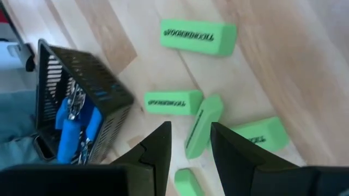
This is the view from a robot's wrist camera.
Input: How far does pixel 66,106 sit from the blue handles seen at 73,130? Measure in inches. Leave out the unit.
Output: 1.3
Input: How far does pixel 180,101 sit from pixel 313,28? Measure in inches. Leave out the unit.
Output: 4.0
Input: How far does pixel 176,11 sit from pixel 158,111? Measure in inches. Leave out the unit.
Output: 3.5
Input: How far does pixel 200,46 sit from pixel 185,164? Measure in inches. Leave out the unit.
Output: 4.7
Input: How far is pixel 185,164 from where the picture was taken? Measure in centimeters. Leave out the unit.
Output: 18.3
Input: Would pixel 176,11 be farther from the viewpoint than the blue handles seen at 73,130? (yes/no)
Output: no
